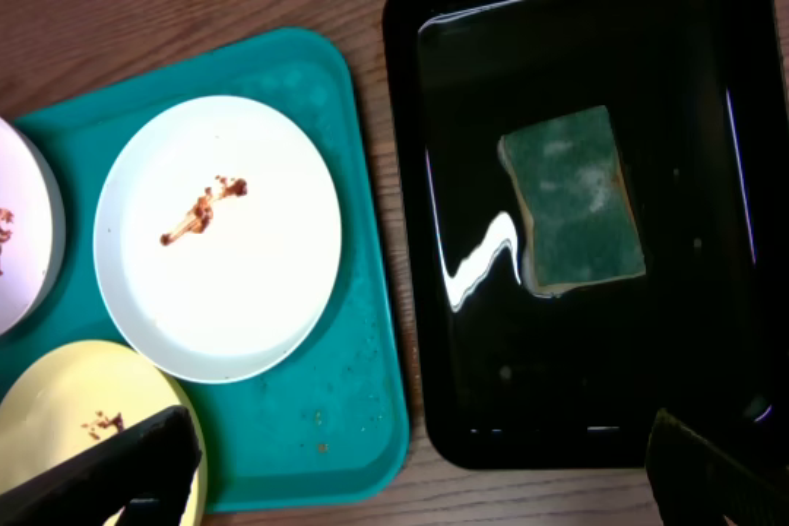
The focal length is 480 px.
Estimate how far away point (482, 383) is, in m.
0.28
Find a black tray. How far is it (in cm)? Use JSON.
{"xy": [687, 364], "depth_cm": 25.3}
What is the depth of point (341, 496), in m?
0.29
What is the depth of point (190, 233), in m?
0.33
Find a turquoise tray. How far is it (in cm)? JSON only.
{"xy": [351, 364], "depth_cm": 30.5}
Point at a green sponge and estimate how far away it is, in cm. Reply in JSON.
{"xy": [573, 197], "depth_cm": 26.7}
